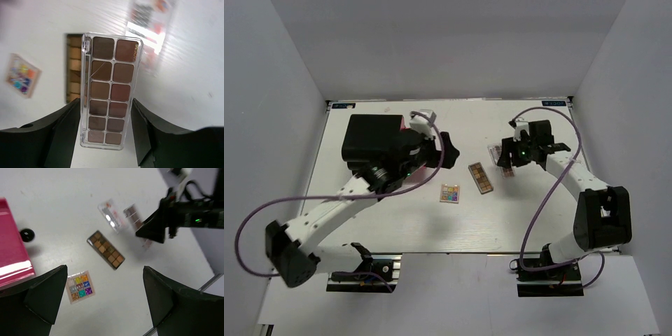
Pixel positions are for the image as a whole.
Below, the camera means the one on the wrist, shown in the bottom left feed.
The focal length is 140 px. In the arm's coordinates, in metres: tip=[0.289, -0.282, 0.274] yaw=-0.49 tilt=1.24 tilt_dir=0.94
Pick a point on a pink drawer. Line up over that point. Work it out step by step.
Pink drawer: at (12, 249)
Going straight down, the gripper lands at: (71, 287)
Offset right in the picture ≈ -0.136 m
Offset up in the picture ≈ 0.066 m
Picture right, in the arm's axes = (cos(yaw), sin(yaw)) = (cos(-0.49), sin(-0.49)) = (0.882, -0.471)
Picture up, in the arm's axes = (-sin(yaw), cos(yaw)) = (0.471, 0.882)
Move = offset right × picture right + offset up × picture up = -0.136 × (0.882, -0.471) + 0.066 × (0.471, 0.882) = (-0.089, 0.122) m
Target = tip + move = (0.289, -0.282) + (-0.089, 0.122) = (0.200, -0.160) m
Distance to move = √((-0.089)² + 0.122²) = 0.151 m
Already lined up (within 0.02 m)? 0.151 ≥ 0.02, so no
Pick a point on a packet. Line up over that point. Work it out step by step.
Packet: at (112, 215)
Going straight down, the gripper lands at: (71, 287)
Offset right in the picture ≈ 0.114 m
Offset up in the picture ≈ 0.247 m
Picture right, in the arm's axes = (cos(yaw), sin(yaw)) = (cos(-0.49), sin(-0.49)) = (0.882, -0.471)
Picture up, in the arm's axes = (-sin(yaw), cos(yaw)) = (0.471, 0.882)
Move = offset right × picture right + offset up × picture up = 0.114 × (0.882, -0.471) + 0.247 × (0.471, 0.882) = (0.217, 0.164) m
Target = tip + move = (0.289, -0.282) + (0.217, 0.164) = (0.506, -0.118) m
Distance to move = √(0.217² + 0.164²) = 0.272 m
Already lined up (within 0.02 m)? 0.272 ≥ 0.02, so no
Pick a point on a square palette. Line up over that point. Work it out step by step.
Square palette: at (80, 287)
Going straight down, the gripper lands at: (71, 287)
Offset right in the picture ≈ 0.023 m
Offset up in the picture ≈ 0.001 m
Picture right, in the arm's axes = (cos(yaw), sin(yaw)) = (cos(-0.49), sin(-0.49)) = (0.882, -0.471)
Picture up, in the arm's axes = (-sin(yaw), cos(yaw)) = (0.471, 0.882)
Move = offset right × picture right + offset up × picture up = 0.023 × (0.882, -0.471) + 0.001 × (0.471, 0.882) = (0.021, -0.010) m
Target = tip + move = (0.289, -0.282) + (0.021, -0.010) = (0.310, -0.292) m
Distance to move = √(0.021² + (-0.010)²) = 0.023 m
Already lined up (within 0.02 m)? 0.023 ≥ 0.02, so no
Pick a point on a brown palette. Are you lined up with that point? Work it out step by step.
Brown palette: at (105, 250)
Going straight down, the gripper lands at: (71, 287)
Offset right in the picture ≈ 0.095 m
Offset up in the picture ≈ 0.117 m
Picture right, in the arm's axes = (cos(yaw), sin(yaw)) = (cos(-0.49), sin(-0.49)) = (0.882, -0.471)
Picture up, in the arm's axes = (-sin(yaw), cos(yaw)) = (0.471, 0.882)
Move = offset right × picture right + offset up × picture up = 0.095 × (0.882, -0.471) + 0.117 × (0.471, 0.882) = (0.139, 0.058) m
Target = tip + move = (0.289, -0.282) + (0.139, 0.058) = (0.428, -0.224) m
Distance to move = √(0.139² + 0.058²) = 0.151 m
Lined up (within 0.02 m)? 0.151 ≥ 0.02, so no
